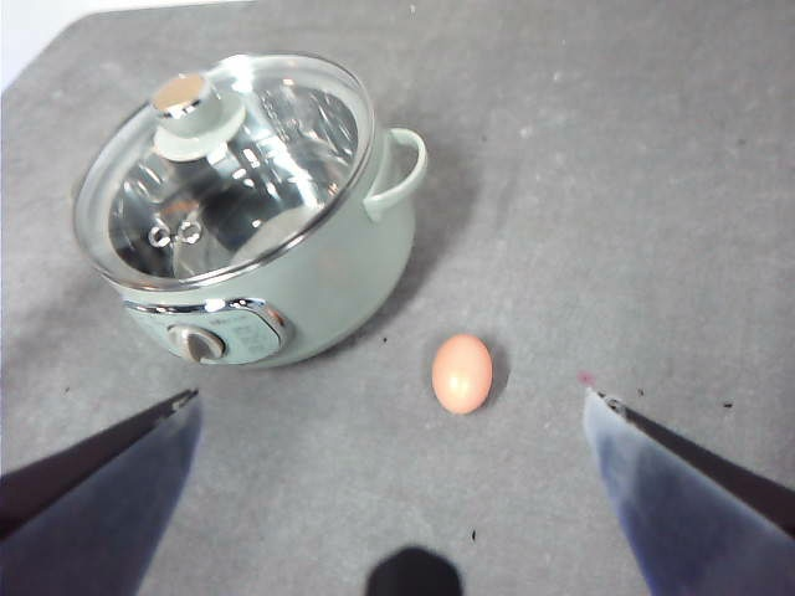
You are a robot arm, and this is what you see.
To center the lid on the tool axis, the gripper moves 6 inches to the left and 0 inches up.
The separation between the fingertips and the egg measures 10 inches.
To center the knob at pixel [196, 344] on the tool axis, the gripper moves 6 inches to the left and 4 inches down.
